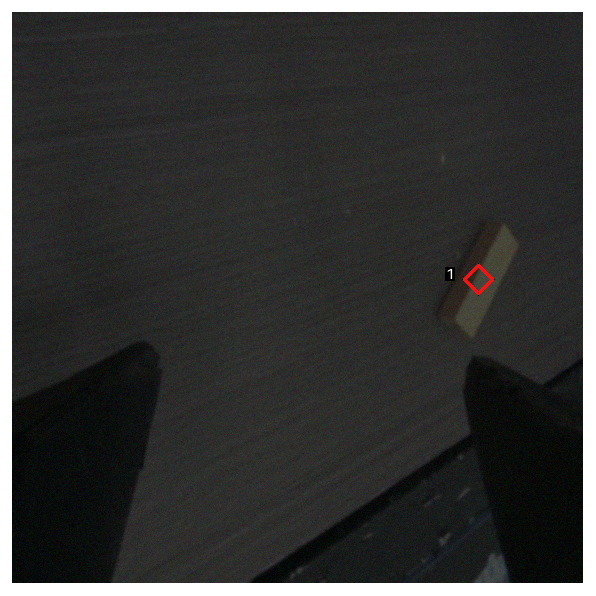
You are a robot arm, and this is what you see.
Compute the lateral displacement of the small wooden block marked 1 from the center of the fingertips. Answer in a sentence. The sideways correction needed to align the end effector with the small wooden block marked 1 is 10.3cm to the right.
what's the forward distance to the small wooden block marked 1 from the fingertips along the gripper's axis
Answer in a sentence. The approach-axis offset between the TCP and the small wooden block marked 1 is 13.6cm.
